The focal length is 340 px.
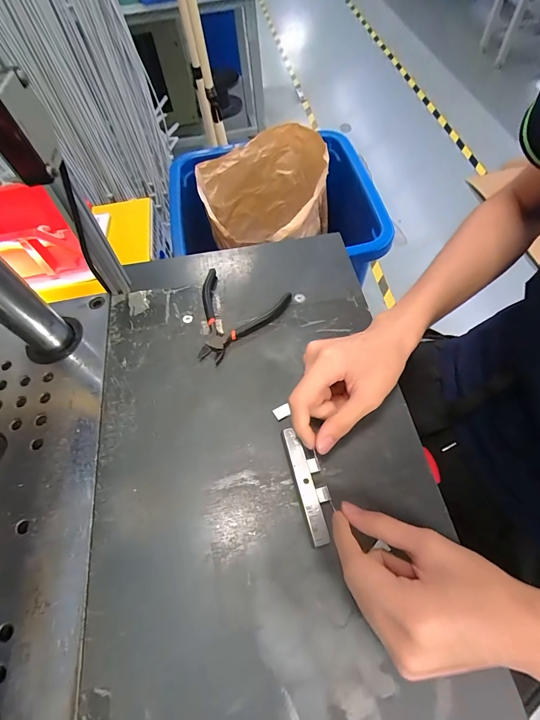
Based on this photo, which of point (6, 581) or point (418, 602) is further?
point (6, 581)

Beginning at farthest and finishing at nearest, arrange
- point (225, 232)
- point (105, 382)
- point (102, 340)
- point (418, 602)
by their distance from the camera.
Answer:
point (225, 232) > point (102, 340) > point (105, 382) > point (418, 602)

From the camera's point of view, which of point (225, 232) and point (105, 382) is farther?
point (225, 232)

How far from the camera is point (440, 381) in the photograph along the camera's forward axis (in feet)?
1.58

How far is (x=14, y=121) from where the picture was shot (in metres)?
0.21

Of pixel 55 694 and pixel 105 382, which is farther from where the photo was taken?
pixel 105 382

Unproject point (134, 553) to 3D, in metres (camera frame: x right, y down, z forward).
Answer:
(-0.111, 0.160, 0.279)

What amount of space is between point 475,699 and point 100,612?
0.28 meters

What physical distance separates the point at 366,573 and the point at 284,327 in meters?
0.25

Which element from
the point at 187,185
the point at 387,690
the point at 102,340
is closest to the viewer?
the point at 387,690

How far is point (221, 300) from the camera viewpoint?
1.351ft

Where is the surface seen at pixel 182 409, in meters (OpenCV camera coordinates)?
(-0.087, 0.049, 0.340)

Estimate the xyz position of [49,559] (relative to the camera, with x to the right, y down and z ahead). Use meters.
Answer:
(-0.180, 0.164, 0.279)

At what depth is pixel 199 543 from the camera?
281mm

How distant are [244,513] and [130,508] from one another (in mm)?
100

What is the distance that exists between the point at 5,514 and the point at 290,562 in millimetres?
251

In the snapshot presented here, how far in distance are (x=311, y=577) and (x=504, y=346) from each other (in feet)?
1.10

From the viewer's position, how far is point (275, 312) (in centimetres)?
39.1

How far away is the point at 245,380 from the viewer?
1.167 feet

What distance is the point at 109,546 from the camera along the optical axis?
0.925ft

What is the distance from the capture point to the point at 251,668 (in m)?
0.24

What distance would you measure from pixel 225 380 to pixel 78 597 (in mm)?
214

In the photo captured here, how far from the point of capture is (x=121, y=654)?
24.5 centimetres
